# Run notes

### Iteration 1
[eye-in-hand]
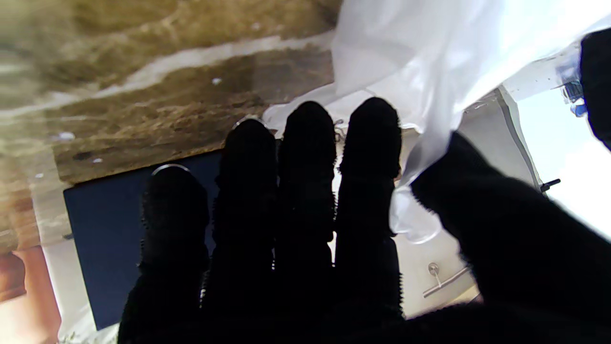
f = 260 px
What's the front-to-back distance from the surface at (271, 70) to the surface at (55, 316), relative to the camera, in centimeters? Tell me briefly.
Looks like 31.4 cm.

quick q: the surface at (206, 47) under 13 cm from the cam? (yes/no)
yes


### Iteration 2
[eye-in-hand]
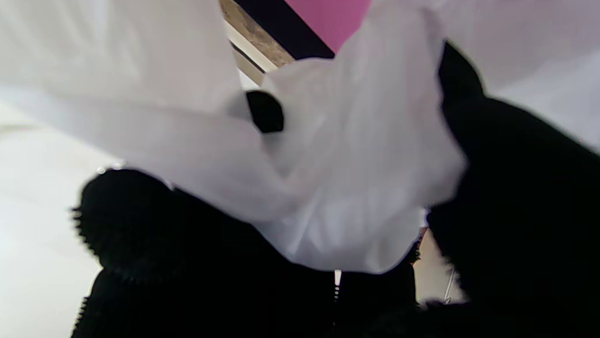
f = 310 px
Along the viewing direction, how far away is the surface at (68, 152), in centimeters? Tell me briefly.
About 30.9 cm from the camera.


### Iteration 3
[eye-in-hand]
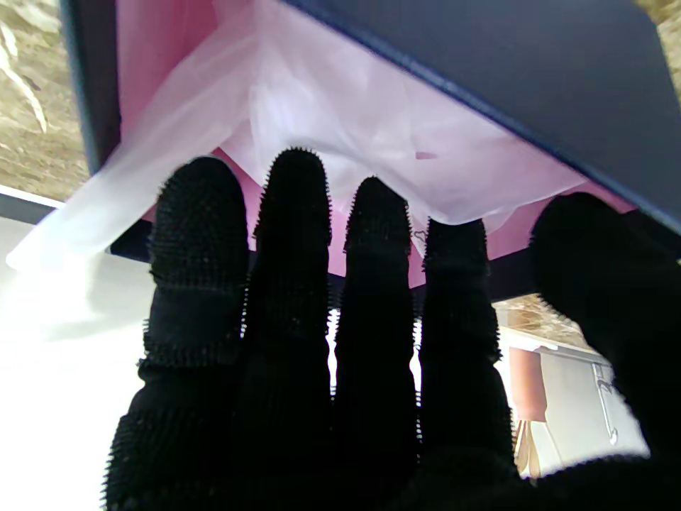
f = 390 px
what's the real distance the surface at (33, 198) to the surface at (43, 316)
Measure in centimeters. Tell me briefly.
Around 10.1 cm, point to point.


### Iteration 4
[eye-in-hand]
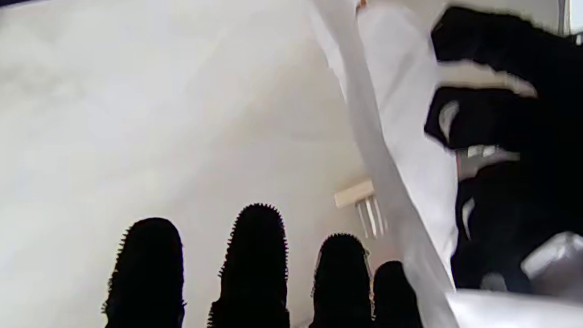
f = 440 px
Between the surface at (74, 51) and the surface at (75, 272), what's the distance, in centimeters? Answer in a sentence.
That's roughly 29.2 cm.

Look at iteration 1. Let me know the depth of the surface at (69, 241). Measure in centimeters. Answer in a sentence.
I'd say 42.9 cm.


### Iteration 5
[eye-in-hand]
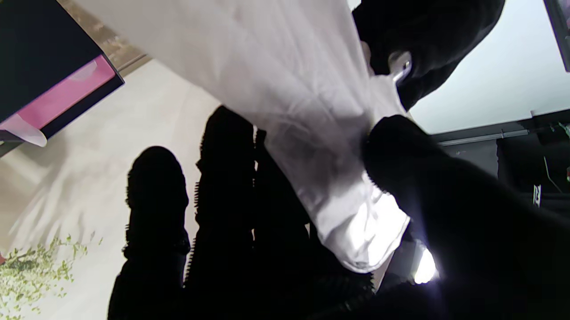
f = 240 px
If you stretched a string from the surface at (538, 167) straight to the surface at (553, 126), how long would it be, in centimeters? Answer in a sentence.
They're about 50.8 cm apart.

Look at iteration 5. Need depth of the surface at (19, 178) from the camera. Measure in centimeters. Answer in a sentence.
It's roughly 46.8 cm from the lens.

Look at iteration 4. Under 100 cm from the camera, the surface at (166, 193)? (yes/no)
yes


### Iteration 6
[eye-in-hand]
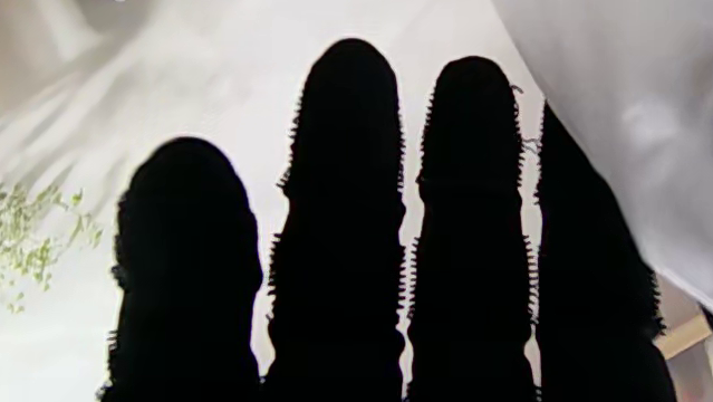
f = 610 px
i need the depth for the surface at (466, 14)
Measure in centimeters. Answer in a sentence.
It's roughly 67.3 cm from the lens.

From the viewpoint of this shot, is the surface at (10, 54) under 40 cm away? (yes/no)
no

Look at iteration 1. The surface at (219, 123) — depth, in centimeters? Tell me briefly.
Roughly 12.3 cm.

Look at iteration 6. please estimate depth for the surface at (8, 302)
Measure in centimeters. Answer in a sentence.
It's about 63.4 cm away.

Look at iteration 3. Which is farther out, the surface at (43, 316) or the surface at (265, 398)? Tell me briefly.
The surface at (43, 316), by depth.

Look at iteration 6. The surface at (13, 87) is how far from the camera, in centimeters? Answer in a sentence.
I'd estimate 60.0 cm.

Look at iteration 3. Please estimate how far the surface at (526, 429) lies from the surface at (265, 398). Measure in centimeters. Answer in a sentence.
It's about 57.5 cm.

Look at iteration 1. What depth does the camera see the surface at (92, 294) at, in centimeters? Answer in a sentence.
Its depth is about 13.1 cm.

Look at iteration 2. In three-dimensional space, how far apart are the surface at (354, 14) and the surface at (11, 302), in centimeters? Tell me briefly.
40.9 cm or so.

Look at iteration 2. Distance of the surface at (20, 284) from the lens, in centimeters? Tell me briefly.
About 30.2 cm.

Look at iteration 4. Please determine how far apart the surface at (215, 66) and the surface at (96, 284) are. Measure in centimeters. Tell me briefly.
35.6 cm

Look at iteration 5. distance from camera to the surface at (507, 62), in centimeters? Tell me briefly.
Maybe 193.3 cm.

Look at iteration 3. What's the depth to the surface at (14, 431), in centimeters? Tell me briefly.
Roughly 31.9 cm.

